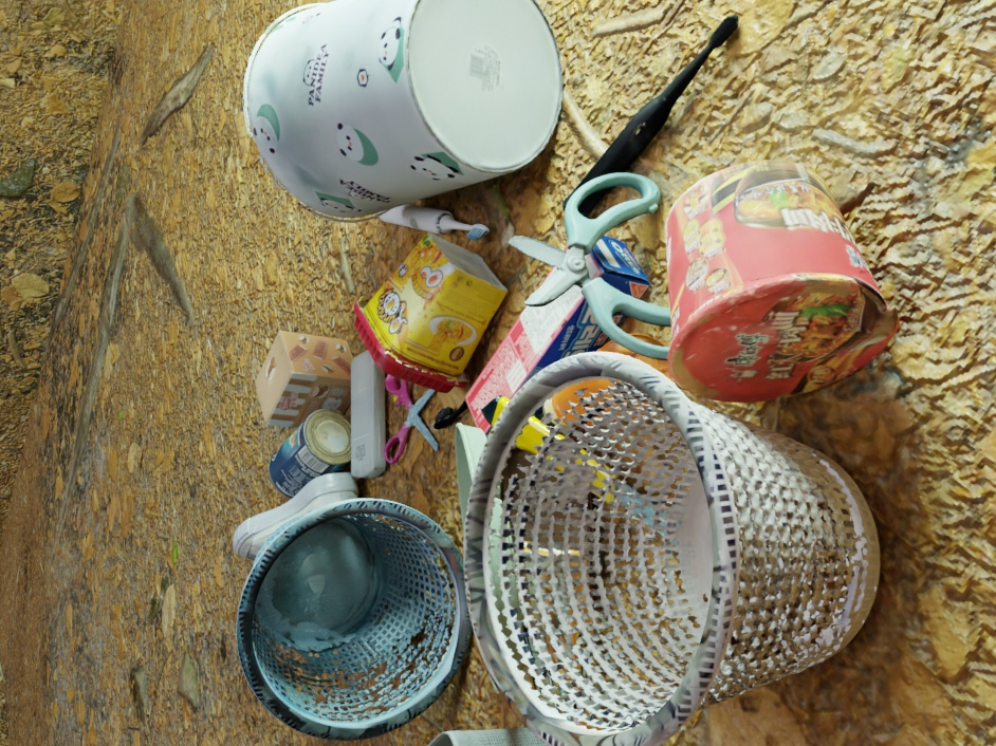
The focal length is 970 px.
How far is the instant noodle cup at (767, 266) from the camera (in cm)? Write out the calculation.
Edges: (773, 160), (773, 399)
True size ≈ 15.3 cm
Size in the image = 399 − 160 = 239 px
Distance from the camera = focal length × true size ÷ size in the image = 970 × 15.3 ÷ 239 = 62.1 cm
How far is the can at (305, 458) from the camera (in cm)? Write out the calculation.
Edges: (269, 471), (350, 429)
True size ≈ 11.3 cm
Size in the image = √((350 − 269)² + (471 − 429)²) = 91 px
Distance from the camera = focal length × true size ÷ size in the image = 970 × 11.3 ÷ 91 = 120.5 cm
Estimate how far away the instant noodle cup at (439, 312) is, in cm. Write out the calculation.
Edges: (455, 244), (387, 374)
True size ≈ 14.7 cm
Size in the image = √((455 − 387)² + (374 − 244)²) = 147 px
Distance from the camera = focal length × true size ÷ size in the image = 970 × 14.7 ÷ 147 = 97.0 cm
